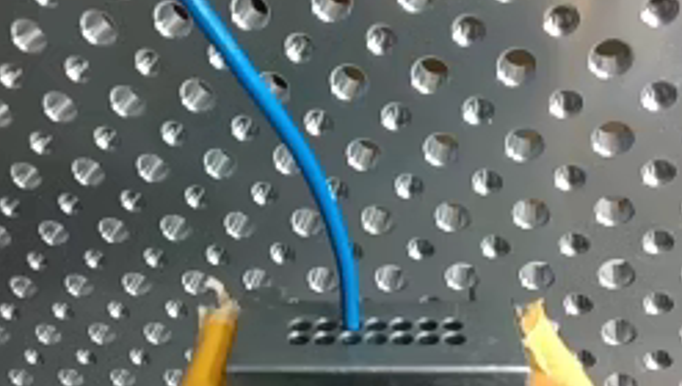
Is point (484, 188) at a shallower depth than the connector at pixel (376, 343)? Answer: no
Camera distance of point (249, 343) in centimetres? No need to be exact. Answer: 12
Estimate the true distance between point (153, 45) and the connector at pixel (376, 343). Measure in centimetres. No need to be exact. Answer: 12
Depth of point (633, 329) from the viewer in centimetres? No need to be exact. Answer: 22
